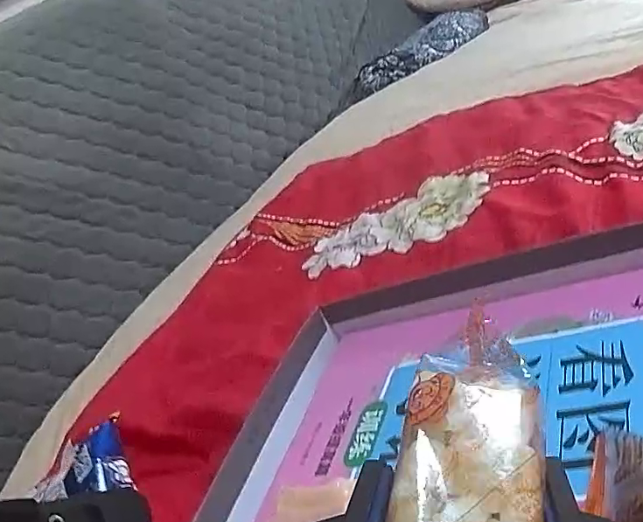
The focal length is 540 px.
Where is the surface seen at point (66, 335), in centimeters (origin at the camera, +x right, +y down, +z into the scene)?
(-38.2, 9.3, 72.7)

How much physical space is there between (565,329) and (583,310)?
17 mm

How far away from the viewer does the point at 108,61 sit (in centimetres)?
90.3

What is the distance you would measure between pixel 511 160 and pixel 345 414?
311mm

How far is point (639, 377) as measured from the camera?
0.22m

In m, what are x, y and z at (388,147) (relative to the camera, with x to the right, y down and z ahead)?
(0.086, -0.154, 0.715)

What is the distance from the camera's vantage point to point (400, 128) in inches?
32.51

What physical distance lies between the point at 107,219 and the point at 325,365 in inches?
23.04

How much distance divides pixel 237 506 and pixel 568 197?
0.33 meters

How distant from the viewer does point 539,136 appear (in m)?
0.51

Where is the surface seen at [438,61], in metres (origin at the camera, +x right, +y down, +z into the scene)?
(0.254, -0.481, 1.202)

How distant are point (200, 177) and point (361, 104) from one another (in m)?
0.40

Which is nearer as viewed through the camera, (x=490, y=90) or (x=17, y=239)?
(x=17, y=239)

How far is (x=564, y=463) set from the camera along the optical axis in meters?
0.21

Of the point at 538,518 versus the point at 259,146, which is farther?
the point at 259,146

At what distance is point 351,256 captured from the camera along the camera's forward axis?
0.52 meters

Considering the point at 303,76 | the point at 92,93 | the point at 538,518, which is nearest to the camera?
the point at 538,518

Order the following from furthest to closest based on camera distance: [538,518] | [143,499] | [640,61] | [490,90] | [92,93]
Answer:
[92,93] → [490,90] → [640,61] → [143,499] → [538,518]

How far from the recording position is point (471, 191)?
488 mm

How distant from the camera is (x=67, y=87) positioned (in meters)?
0.83

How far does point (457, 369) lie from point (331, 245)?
1.492ft

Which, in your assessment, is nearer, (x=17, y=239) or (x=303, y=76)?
(x=17, y=239)

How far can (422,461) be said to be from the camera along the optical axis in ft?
0.33
